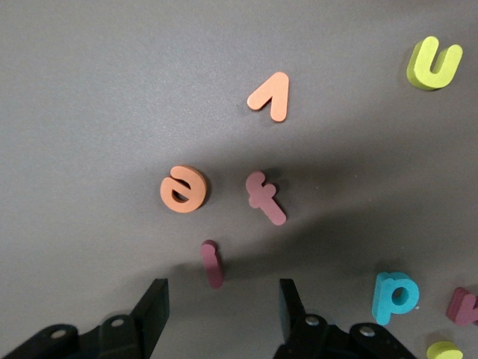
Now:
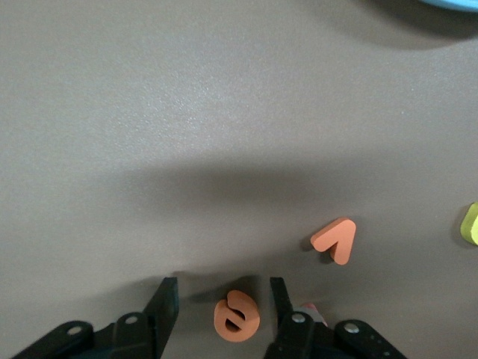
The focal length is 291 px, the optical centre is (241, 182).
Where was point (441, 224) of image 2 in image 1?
[385, 71]
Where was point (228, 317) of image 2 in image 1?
[173, 187]
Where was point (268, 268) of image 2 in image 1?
[209, 138]
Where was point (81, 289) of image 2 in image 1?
[32, 179]
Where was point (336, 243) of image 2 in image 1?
[270, 98]
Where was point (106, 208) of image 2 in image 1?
[41, 94]
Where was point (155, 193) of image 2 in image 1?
[85, 73]
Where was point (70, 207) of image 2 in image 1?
[7, 98]
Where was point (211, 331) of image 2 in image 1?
[163, 209]
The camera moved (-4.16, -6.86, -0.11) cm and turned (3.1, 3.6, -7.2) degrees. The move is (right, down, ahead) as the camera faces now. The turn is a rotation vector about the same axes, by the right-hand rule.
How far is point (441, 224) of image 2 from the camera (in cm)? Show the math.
Same point in image 1: (385, 71)
Lens distortion: small
Without the rotation = (385, 71) rotated by (-3.1, -3.6, 7.2) degrees = (372, 108)
Shift in y = 108 − 224 = -116 px
Pixels from centre = 108 − 182 = -74 px
Depth = (focal length × move down − pixels from centre × move ahead) ÷ shift = (291 × (-6.86) − (-74) × (-0.11)) ÷ (-116) = (-1996.26 − 8.14) ÷ (-116) = -2004.4 ÷ (-116) = 17.3 cm
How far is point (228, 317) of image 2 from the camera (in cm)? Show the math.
Same point in image 1: (173, 187)
Lens distortion: small
Without the rotation = (173, 187) rotated by (-3.1, -3.6, 7.2) degrees = (152, 193)
Shift in y = 193 − 317 = -124 px
Pixels from centre = 193 − 182 = 11 px
Depth = (focal length × move down − pixels from centre × move ahead) ÷ shift = (291 × (-6.86) − 11 × (-0.11)) ÷ (-124) = (-1996.26 − (-1.21)) ÷ (-124) = -1995.05 ÷ (-124) = 16.1 cm
